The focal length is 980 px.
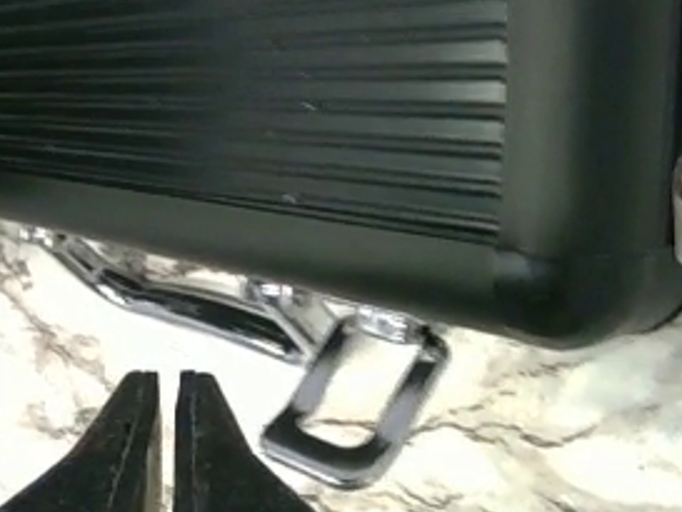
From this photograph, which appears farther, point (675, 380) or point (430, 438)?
point (430, 438)

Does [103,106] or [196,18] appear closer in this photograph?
[196,18]

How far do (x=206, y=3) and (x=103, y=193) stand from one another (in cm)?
4.9

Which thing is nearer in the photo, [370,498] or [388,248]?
[388,248]

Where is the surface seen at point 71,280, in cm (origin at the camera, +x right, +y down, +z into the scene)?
(-9.5, 0.9, 33.8)

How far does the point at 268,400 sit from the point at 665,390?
0.113 meters

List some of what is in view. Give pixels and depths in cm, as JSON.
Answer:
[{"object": "handle", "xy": [336, 385], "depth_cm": 25.1}]

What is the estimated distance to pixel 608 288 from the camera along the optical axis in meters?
0.130

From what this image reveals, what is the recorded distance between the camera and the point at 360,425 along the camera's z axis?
0.246m

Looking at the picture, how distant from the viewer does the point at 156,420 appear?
0.401 ft

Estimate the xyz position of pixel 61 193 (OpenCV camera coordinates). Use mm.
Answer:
(-61, -14, 209)

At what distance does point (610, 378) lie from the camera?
19.6cm

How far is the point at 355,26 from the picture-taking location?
145 mm

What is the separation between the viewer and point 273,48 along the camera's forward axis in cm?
15.8

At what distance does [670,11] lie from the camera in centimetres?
12.7

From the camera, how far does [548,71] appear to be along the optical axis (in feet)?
0.411

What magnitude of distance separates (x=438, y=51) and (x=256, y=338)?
0.446 feet

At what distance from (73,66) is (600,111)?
118 mm
